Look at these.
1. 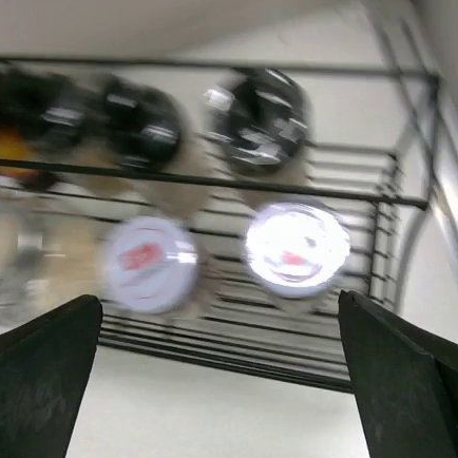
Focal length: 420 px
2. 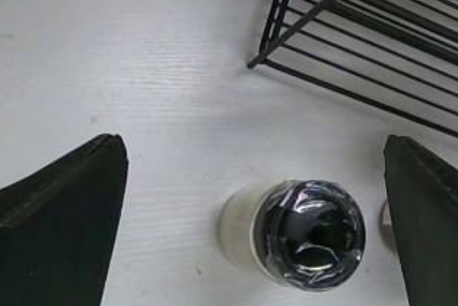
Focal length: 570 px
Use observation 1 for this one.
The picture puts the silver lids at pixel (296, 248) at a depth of 24 centimeters.
